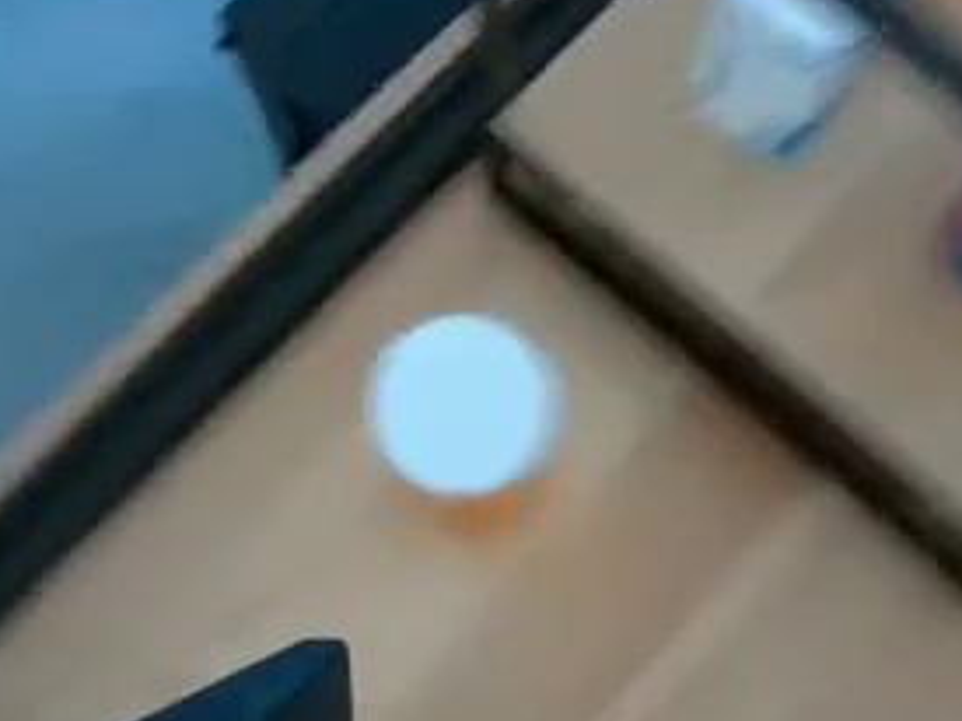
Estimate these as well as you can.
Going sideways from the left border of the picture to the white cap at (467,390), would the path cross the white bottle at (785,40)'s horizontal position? no
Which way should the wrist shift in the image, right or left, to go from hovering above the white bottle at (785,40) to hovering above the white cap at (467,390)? left
